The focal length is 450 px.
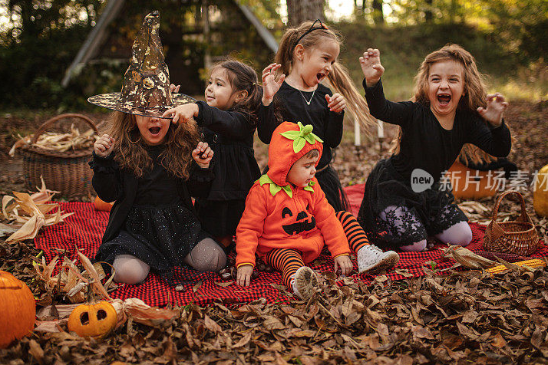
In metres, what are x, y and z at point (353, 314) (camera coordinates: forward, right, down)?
(2.83, 0.49, 0.82)

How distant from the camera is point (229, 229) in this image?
13.2 feet

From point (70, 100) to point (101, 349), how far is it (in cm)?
1341

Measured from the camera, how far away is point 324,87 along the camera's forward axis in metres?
4.18

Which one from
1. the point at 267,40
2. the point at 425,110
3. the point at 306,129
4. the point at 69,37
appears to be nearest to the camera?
the point at 306,129

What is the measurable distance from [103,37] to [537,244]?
12882 mm

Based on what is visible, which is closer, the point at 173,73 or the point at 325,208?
the point at 325,208

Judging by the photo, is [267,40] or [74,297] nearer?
[74,297]

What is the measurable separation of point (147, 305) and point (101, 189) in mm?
1004

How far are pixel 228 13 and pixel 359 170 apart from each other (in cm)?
802

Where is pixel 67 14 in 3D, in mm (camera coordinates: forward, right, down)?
(16692, -7586, -6173)

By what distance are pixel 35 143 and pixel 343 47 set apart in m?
3.81

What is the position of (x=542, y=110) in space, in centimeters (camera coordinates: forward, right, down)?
(1119, 661, -177)

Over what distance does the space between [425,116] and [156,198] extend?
2.50 metres

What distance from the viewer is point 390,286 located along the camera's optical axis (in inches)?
132

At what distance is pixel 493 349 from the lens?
2.57m

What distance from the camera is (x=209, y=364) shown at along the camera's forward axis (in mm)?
2404

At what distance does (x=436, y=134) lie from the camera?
417 cm

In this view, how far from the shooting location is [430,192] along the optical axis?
431 cm

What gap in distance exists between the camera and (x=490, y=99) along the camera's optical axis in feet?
13.1

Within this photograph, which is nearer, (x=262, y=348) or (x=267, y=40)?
(x=262, y=348)

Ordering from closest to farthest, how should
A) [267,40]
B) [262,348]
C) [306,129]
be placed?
[262,348] < [306,129] < [267,40]

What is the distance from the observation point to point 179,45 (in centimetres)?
1425
